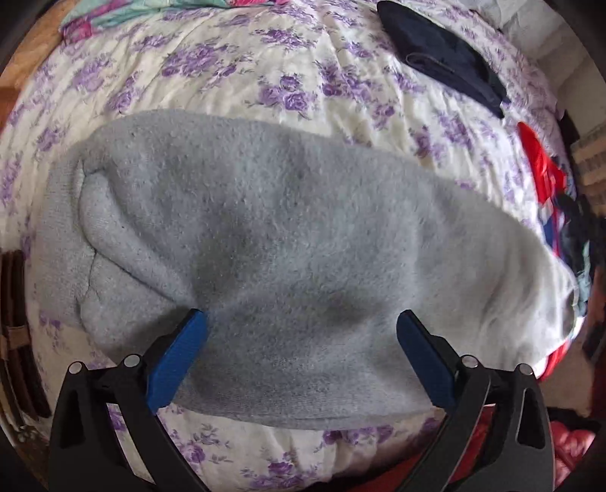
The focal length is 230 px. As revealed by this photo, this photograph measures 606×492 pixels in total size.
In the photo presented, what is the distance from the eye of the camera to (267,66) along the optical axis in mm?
154

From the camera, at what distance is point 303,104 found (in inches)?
6.11

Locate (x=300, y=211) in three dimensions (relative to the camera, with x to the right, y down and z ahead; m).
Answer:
(0.000, -0.016, 0.100)

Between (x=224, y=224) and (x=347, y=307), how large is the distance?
72 millimetres

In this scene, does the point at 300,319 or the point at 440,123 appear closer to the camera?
the point at 300,319

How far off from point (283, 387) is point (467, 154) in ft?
0.955

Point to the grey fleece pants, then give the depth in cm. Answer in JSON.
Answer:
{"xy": [284, 227], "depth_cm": 10.0}

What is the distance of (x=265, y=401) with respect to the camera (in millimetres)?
100

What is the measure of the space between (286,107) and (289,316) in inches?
5.65

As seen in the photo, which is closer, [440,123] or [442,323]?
[442,323]

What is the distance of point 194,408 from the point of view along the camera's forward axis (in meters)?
0.095

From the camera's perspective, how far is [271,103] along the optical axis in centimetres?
14.7

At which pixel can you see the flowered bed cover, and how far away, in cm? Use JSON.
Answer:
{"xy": [227, 75], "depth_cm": 14.7}

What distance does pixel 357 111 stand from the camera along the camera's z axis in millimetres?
173

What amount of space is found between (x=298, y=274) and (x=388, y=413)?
0.369 ft

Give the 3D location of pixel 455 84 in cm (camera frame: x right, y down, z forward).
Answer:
(23.6, -25.1, 22.9)

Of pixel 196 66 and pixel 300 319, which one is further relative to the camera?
pixel 196 66

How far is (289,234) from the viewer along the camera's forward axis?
0.331 ft

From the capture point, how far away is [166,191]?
0.092m
